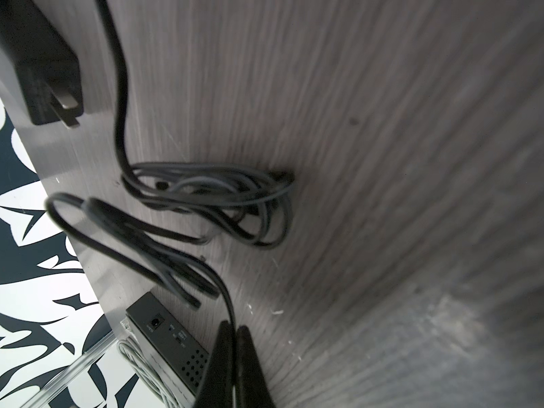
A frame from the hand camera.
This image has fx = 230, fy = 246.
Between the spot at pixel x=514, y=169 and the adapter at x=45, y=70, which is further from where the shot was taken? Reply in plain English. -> Depth comparison of the adapter at x=45, y=70 and the spot at pixel x=514, y=169: the farther is the adapter at x=45, y=70.
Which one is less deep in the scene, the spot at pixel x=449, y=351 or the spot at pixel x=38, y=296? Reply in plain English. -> Comparing how far the spot at pixel x=449, y=351 and the spot at pixel x=38, y=296 are from the camera, the nearer is the spot at pixel x=449, y=351.
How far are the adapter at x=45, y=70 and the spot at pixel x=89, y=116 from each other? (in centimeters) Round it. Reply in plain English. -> The vector from the adapter at x=45, y=70 to the spot at pixel x=89, y=116 has a length of 3 cm.
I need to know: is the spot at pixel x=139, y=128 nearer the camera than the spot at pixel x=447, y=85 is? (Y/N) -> N
